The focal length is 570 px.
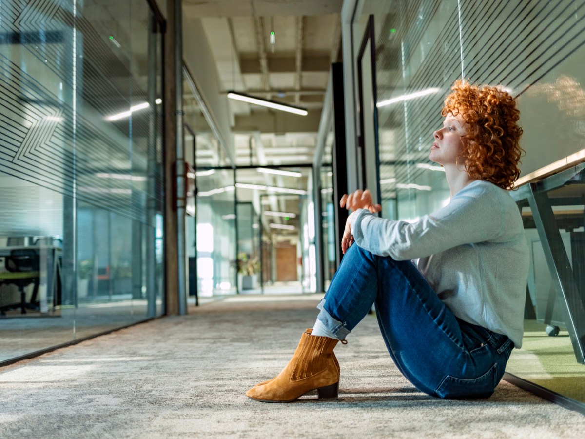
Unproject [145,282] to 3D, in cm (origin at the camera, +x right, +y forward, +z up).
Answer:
(-128, 495, -54)

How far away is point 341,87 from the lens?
6.50 metres

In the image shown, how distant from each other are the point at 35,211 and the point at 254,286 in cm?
1207

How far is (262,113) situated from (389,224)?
11.5 meters

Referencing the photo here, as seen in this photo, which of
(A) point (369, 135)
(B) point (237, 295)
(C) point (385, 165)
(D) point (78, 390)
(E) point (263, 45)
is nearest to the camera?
(D) point (78, 390)

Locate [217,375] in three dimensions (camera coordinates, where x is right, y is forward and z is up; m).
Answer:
(-0.28, 2.13, -0.58)

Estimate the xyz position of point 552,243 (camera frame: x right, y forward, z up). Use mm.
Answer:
(737, 1616, -67)

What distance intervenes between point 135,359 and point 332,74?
15.0 feet

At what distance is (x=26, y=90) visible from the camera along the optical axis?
2803 millimetres

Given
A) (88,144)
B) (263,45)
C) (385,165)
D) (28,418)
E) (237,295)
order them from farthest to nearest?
1. (237,295)
2. (263,45)
3. (385,165)
4. (88,144)
5. (28,418)

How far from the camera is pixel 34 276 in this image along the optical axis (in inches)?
112

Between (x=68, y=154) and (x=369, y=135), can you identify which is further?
(x=369, y=135)

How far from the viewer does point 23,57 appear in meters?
2.77

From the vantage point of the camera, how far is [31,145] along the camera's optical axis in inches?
113

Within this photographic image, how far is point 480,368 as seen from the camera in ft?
4.81

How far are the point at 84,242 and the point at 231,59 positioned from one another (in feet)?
22.8

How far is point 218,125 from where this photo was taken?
994cm

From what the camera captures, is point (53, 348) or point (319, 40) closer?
point (53, 348)

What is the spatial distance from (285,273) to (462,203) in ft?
106

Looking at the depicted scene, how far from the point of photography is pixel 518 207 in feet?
6.10

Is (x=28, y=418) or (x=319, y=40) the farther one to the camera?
(x=319, y=40)

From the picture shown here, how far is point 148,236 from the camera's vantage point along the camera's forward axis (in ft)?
16.6

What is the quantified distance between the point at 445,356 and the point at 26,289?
2135mm
